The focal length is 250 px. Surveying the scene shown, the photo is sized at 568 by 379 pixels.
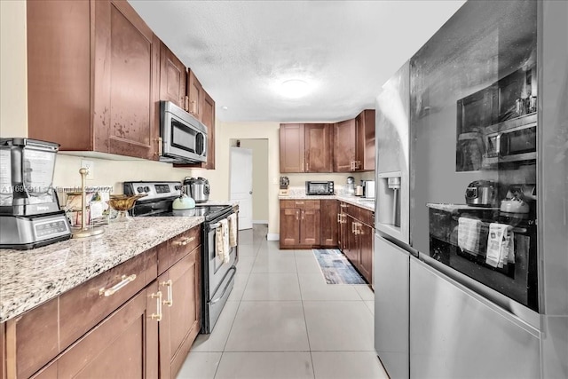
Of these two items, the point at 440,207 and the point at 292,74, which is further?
the point at 292,74

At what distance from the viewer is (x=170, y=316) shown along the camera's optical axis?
4.26ft

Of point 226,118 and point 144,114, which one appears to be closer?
point 144,114

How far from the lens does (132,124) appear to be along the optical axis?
1.46 meters

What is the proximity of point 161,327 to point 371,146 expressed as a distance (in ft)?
11.8

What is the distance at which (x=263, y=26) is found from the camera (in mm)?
1860

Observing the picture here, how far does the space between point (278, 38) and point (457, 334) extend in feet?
7.16

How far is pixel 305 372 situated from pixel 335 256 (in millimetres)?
2406

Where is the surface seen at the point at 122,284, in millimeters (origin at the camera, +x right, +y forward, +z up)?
(-568, 871, -335)

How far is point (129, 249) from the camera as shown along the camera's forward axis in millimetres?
909

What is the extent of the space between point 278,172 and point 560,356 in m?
4.39

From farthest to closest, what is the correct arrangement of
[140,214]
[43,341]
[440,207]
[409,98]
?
[140,214] → [409,98] → [440,207] → [43,341]

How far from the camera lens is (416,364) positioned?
1.07 meters

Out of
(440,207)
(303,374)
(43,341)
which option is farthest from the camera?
(303,374)

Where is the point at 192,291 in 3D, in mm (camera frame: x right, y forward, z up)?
(-605, 1625, -672)

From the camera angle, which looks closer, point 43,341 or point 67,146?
point 43,341

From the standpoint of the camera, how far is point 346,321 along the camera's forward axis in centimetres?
200

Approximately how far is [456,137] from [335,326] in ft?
5.49

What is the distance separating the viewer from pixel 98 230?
3.74ft

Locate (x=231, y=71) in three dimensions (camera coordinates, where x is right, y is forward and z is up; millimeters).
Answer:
(-559, 2611, 1249)

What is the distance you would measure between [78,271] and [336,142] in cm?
427

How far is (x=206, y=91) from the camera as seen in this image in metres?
3.14

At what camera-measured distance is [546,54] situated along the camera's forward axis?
56 cm
